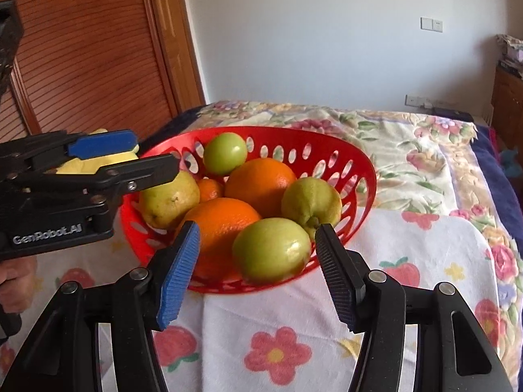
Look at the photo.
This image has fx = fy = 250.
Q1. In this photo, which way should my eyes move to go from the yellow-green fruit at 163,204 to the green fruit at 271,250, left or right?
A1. right

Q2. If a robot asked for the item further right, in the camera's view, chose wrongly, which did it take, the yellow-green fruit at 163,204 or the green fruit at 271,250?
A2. the yellow-green fruit

